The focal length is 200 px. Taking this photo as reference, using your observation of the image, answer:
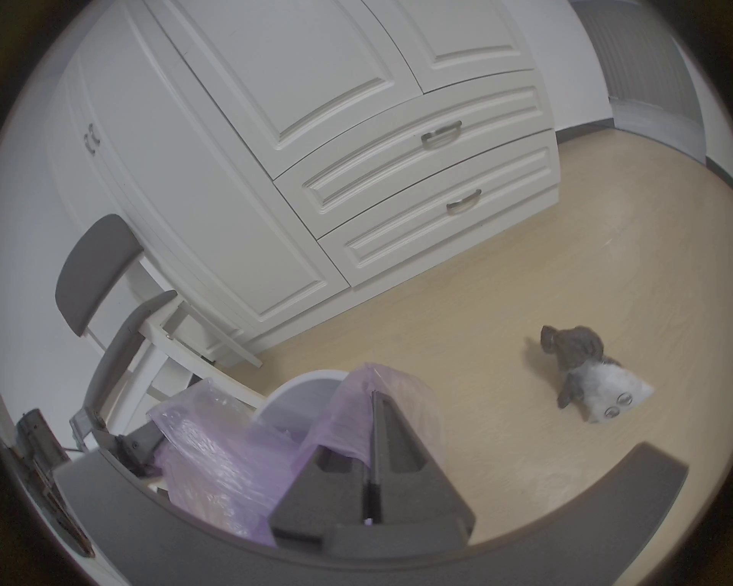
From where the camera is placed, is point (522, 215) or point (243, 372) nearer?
point (522, 215)

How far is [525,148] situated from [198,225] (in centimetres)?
92.9

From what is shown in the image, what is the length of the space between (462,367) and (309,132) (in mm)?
585

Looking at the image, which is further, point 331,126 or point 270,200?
point 270,200

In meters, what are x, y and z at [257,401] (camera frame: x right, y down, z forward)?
(-0.232, 0.229, 0.357)

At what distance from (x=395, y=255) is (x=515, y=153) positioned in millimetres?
460

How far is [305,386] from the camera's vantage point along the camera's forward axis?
0.219 meters

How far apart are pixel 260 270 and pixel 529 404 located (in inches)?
27.40

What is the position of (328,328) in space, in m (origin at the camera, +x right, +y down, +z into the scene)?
(-0.128, 0.119, 0.662)

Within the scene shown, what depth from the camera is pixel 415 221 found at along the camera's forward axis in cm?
50.0

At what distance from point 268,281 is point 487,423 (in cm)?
63.4

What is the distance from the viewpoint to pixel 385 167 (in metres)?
0.412

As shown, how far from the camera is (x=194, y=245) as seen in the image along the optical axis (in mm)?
451

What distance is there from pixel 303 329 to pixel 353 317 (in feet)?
0.703

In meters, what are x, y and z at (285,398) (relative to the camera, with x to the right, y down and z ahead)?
(-0.102, 0.132, 0.221)

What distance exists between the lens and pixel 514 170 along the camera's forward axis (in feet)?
1.383

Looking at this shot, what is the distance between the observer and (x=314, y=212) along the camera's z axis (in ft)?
1.505

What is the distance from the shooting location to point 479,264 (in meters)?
0.518

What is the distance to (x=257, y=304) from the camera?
1.998 ft

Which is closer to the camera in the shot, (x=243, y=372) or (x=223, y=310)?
(x=223, y=310)

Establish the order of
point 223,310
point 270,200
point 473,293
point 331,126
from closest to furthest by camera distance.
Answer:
1. point 331,126
2. point 270,200
3. point 473,293
4. point 223,310

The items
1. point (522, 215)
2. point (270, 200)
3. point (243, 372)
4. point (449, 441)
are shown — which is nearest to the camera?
point (449, 441)

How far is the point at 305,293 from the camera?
607 millimetres
